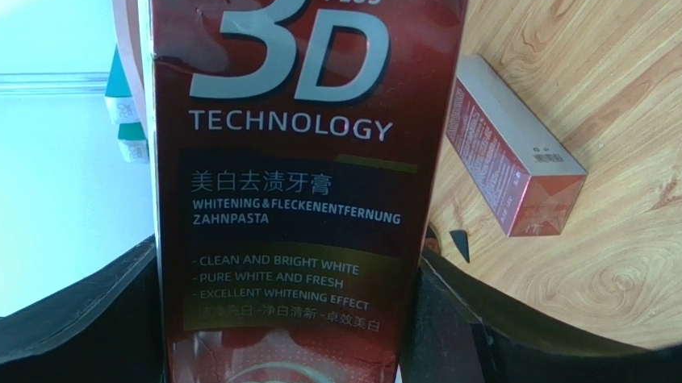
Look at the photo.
1. From the camera, how far is pixel x=240, y=359?
a: 3 cm b: 11 cm c: 23 cm d: 5 cm
b
2. What is the Euclidean distance between pixel x=513, y=11 and pixel x=117, y=380?
a: 68 cm b: 44 cm
b
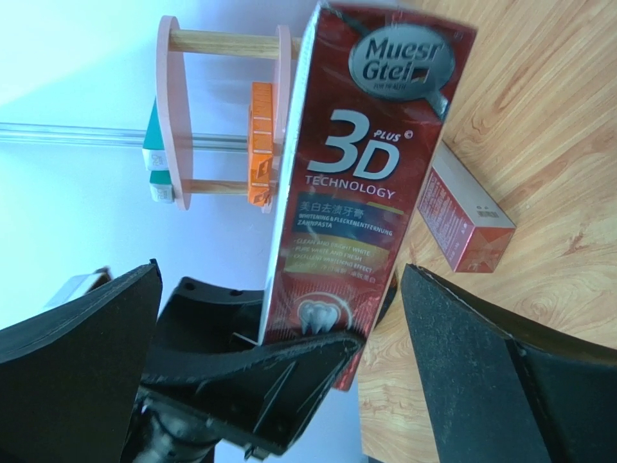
3. From the camera, how far is pixel x=425, y=72?
a: 7 cm b: 19 cm c: 32 cm d: 12 cm
d
4. What is the Euclidean distance between pixel x=416, y=107 and pixel x=346, y=107?
a: 2 cm b: 20 cm c: 9 cm d: 4 cm
a
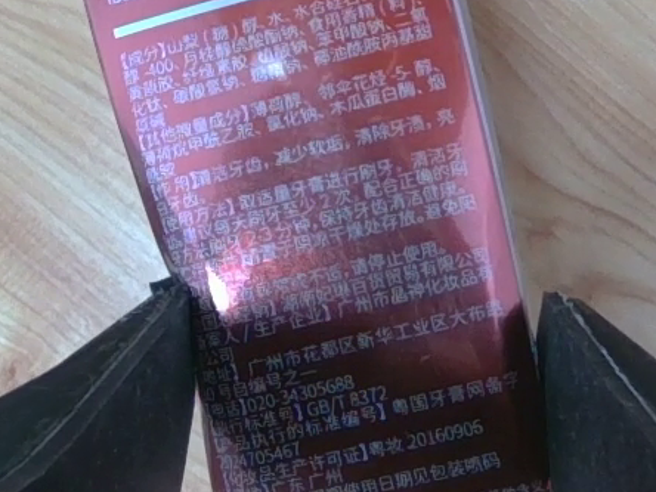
5. From the camera, how far is pixel x=8, y=327?
a: 20 cm b: 39 cm
a
6. What is the Euclidean distance between pixel x=8, y=173 and pixel x=3, y=226? Use centimeters. A rough figure will do.
1 cm
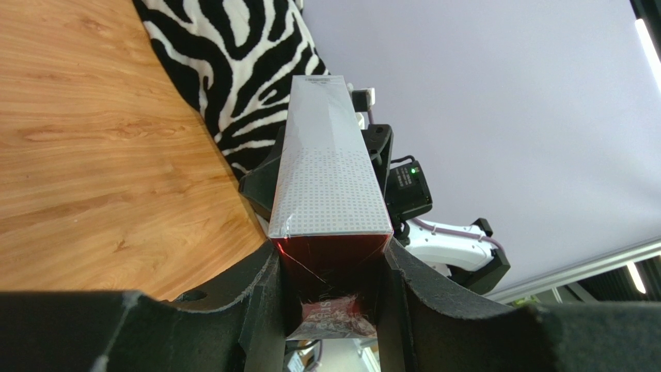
7. From the camera, how far is pixel x=518, y=34?
a: 79 cm b: 42 cm
a
8. What is the Euclidean distance between pixel x=164, y=297 and pixel x=518, y=34?
a: 173 cm b: 48 cm c: 91 cm d: 26 cm
c
